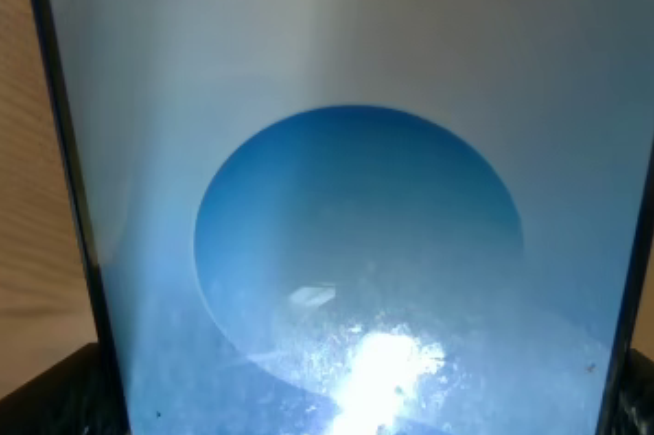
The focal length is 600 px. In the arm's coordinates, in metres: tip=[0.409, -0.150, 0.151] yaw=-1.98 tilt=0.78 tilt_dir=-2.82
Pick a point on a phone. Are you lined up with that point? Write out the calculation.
Phone: pixel (365, 32)
Where the gripper would land if lowered straight down: (361, 380)
Gap right in the picture ~ 0.015 m
Gap up in the picture ~ 0.049 m
Picture right, in the arm's axes = (cos(yaw), sin(yaw)) = (cos(-1.98), sin(-1.98)) = (-0.398, -0.917)
Picture up, in the arm's axes = (-sin(yaw), cos(yaw)) = (0.917, -0.398)
Move = gap right * picture right + gap up * picture up = 0.015 * (-0.398, -0.917) + 0.049 * (0.917, -0.398) = (0.039, -0.033) m
Target = tip + move = (0.409, -0.150) + (0.039, -0.033) = (0.448, -0.183) m
Length of the move = sqrt(0.039**2 + (-0.033)**2) = 0.051 m
Lined up (within 0.02 m)? 0.051 >= 0.02, so no
